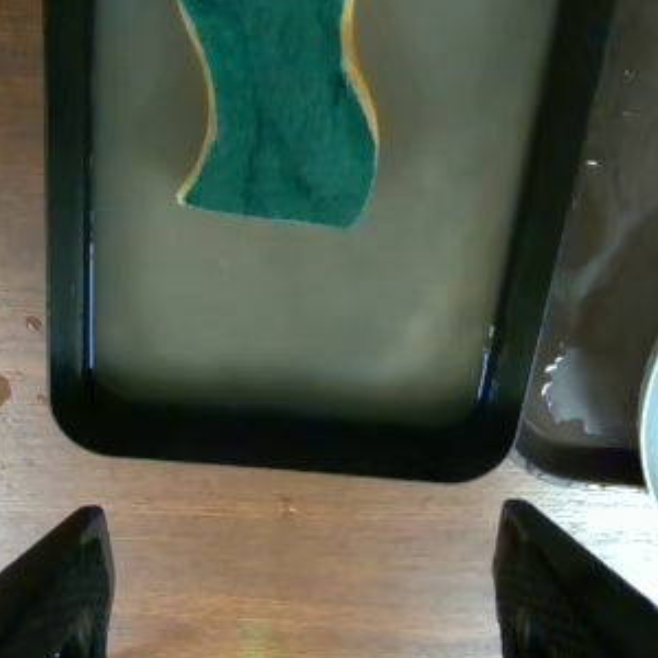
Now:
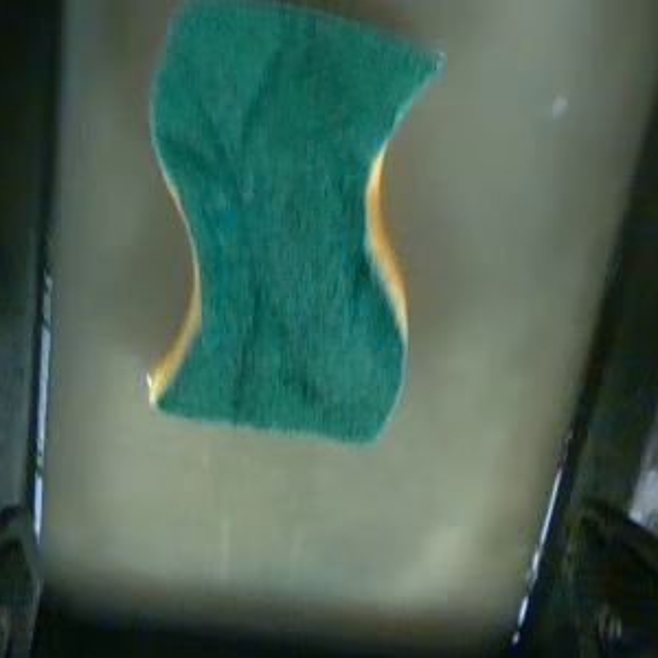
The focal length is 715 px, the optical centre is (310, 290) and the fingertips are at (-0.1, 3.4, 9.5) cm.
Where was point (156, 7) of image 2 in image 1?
out of view
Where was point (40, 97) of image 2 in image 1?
out of view
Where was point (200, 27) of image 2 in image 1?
out of view
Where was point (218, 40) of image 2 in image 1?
out of view
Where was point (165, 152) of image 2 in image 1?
out of view
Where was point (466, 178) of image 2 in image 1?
[422, 18]
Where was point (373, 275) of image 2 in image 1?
[349, 89]
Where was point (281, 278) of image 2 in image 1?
[277, 94]
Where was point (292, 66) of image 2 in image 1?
out of view
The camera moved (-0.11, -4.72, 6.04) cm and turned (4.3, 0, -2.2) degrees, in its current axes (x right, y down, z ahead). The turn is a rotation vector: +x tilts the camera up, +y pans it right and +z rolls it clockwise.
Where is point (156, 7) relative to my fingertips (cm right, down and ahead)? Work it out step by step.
In image 1: out of view, so can't triangulate
Depth by eye ≈ 20.5 cm
Right of the camera = (x - centre x) · depth / focal length = (156 - 310) · 20.5 / 715 = -4.4 cm
Down from the camera = (y - centre y) · depth / focal length = (7 - 290) · 20.5 / 715 = -8.1 cm
Offset = (right, down, depth) - fingertips = (-4.4, -8.1, 20.5) - (-0.1, 3.4, 9.5) = (-4.3, -11.5, 11.0) cm
Between the fingers? no
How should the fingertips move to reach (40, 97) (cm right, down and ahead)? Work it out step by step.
In image 1: out of view, so can't triangulate
Depth by eye ≈ 20.6 cm
Right of the camera = (x - centre x) · depth / focal length = (40 - 310) · 20.6 / 715 = -7.8 cm
Down from the camera = (y - centre y) · depth / focal length = (97 - 290) · 20.6 / 715 = -5.6 cm
Offset = (right, down, depth) - fingertips = (-7.8, -5.6, 20.6) - (-0.1, 3.4, 9.5) = (-7.7, -9.0, 11.1) cm
Between the fingers? no
